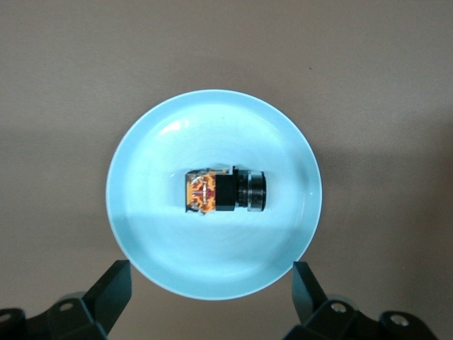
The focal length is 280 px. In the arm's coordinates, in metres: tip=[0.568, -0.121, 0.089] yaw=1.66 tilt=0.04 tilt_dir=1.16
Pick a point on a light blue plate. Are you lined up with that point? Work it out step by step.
Light blue plate: pixel (219, 255)
Where the gripper would land: (214, 230)
Offset right in the picture ≈ 0.004 m
Offset up in the picture ≈ -0.024 m
Picture right, in the arm's axes = (cos(yaw), sin(yaw)) = (cos(1.66), sin(1.66)) = (-0.089, 0.996)
Picture up, in the arm's axes = (-sin(yaw), cos(yaw)) = (-0.996, -0.089)
Move = offset right × picture right + offset up × picture up = 0.004 × (-0.089, 0.996) + (-0.024) × (-0.996, -0.089) = (0.024, 0.006) m
Target = tip + move = (0.568, -0.121) + (0.024, 0.006) = (0.592, -0.115) m
Distance to move = √(0.024² + 0.006²) = 0.025 m
Lined up (within 0.02 m)? 0.025 ≥ 0.02, so no
